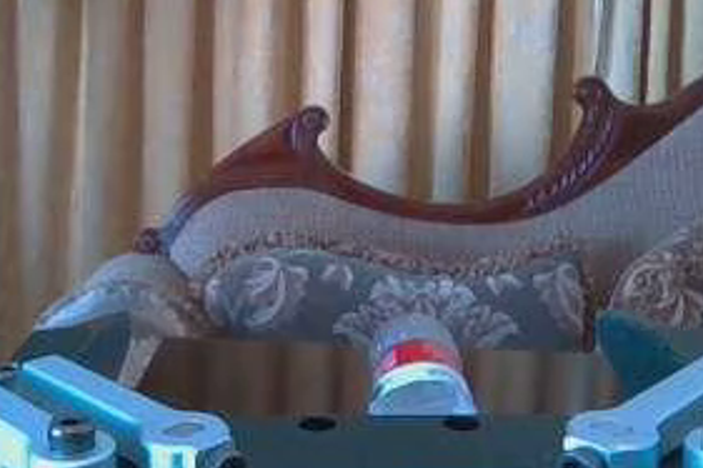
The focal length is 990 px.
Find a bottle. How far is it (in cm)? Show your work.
Pixel: (416, 364)
Edge pixels: (371, 364), (461, 364)
Span in pixels = 461 − 371 = 90 px
Physical span ≈ 5.9 cm
Distance = focal length × physical span / span in pixels = 990 × 5.9 / 90 = 64.9 cm
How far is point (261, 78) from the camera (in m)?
2.509
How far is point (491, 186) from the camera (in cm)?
251.2
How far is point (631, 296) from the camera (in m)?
1.710
